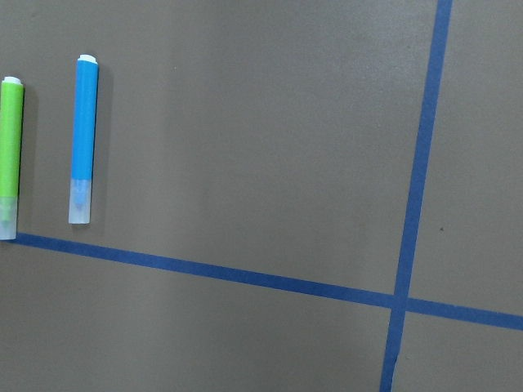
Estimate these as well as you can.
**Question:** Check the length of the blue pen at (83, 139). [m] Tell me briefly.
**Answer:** Measured along its longest side, the blue pen at (83, 139) is about 0.135 m.

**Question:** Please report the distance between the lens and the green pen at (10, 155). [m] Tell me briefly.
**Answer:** In this image, the depth of the green pen at (10, 155) is roughly 0.305 m.

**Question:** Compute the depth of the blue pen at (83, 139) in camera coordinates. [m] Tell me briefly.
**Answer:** From where the picture was taken, the blue pen at (83, 139) is about 0.297 m away.

